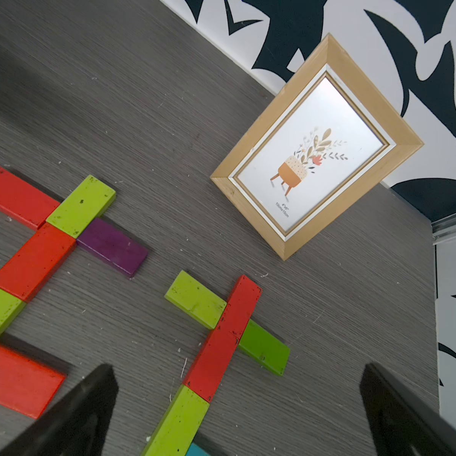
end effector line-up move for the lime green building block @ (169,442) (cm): left: 6.2, down: 15.4
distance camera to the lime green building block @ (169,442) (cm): 21.2
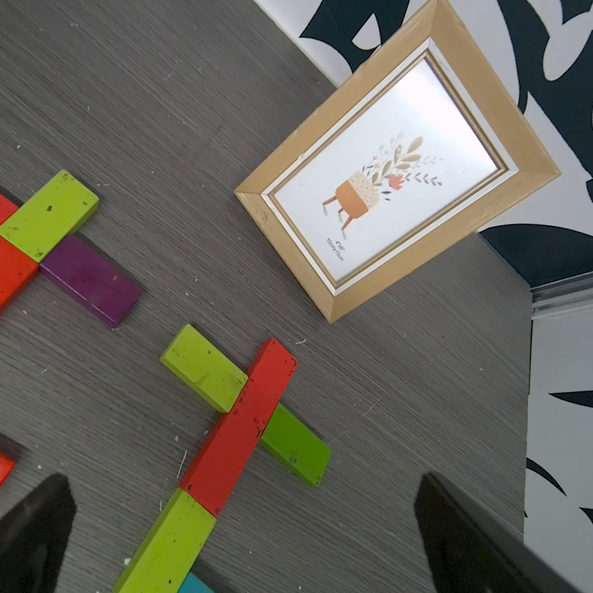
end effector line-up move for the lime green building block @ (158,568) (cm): left: 5.4, down: 14.0
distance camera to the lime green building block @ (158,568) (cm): 20.6
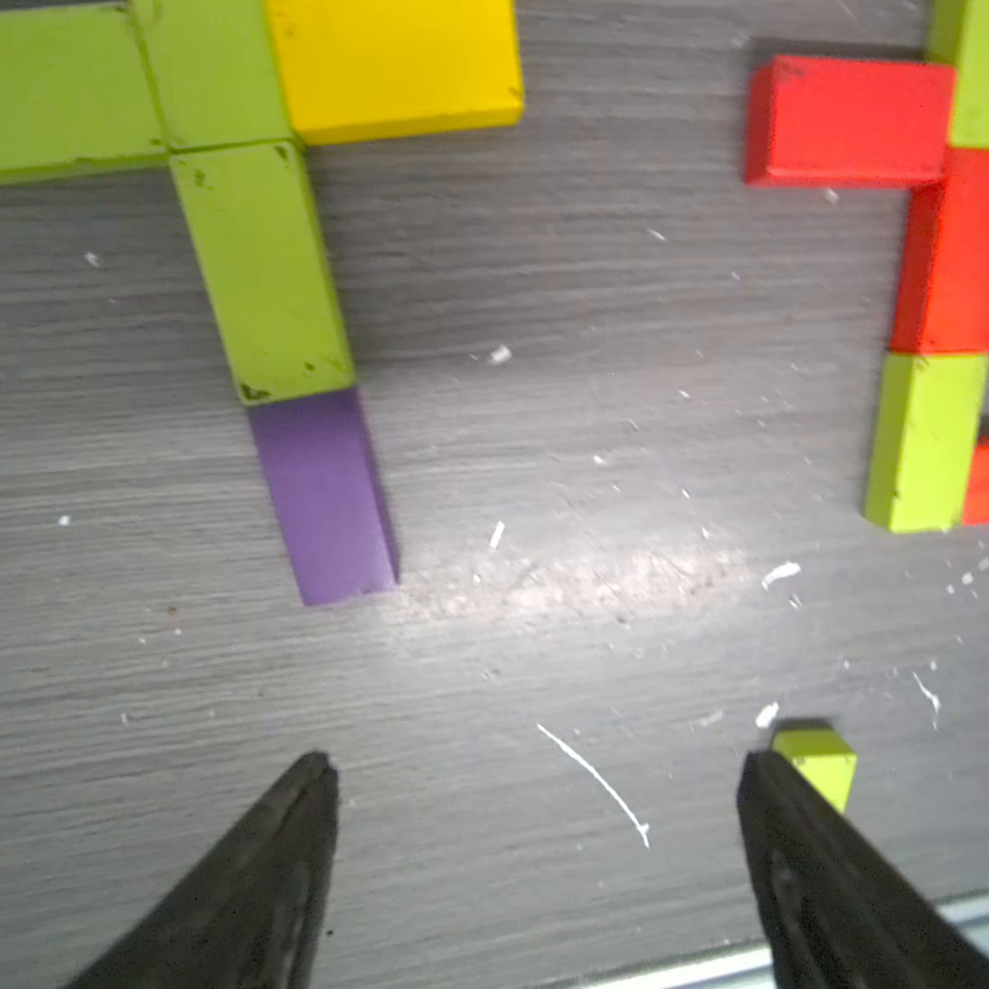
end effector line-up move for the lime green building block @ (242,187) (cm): left: 7.5, up: 8.6
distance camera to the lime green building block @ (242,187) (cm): 14.4
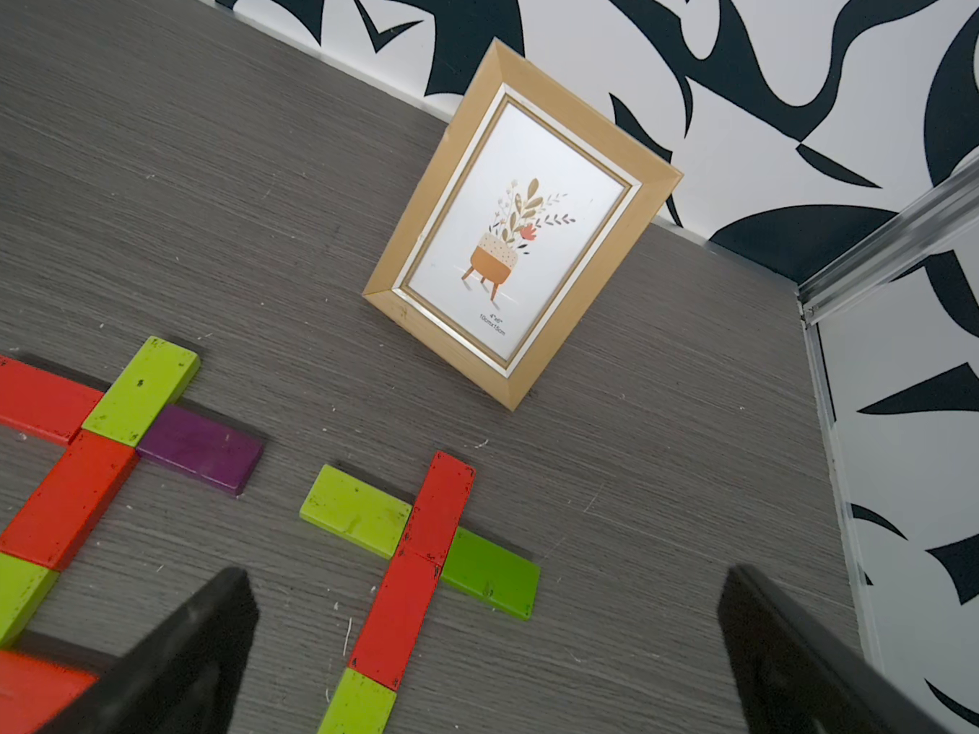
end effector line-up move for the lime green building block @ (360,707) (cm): left: 6.9, down: 18.6
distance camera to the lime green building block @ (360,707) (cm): 24.3
